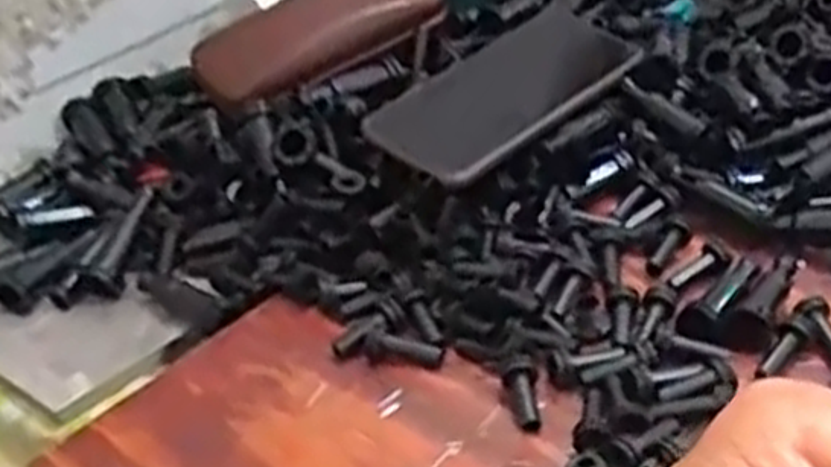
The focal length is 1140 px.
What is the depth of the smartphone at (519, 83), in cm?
67.4
